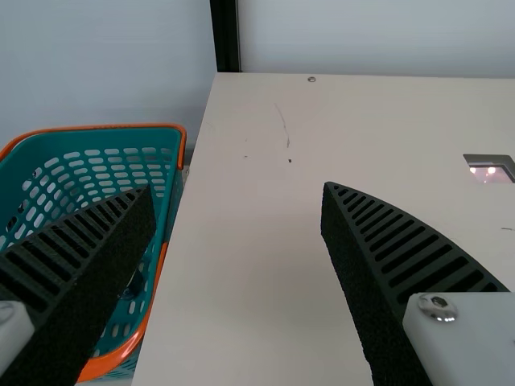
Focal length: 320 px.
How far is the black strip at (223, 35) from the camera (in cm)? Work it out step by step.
Real span ≈ 4.1 cm
Opposite edges: (213, 36), (238, 35)
Span in the image = √((238 − 213)² + (36 − 35)²) = 25 px
Distance from the camera = focal length × real span / span in the image = 320 × 4.1 / 25 = 52.5 cm
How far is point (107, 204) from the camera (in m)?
0.110
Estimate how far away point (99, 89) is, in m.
0.653
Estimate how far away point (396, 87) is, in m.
0.528
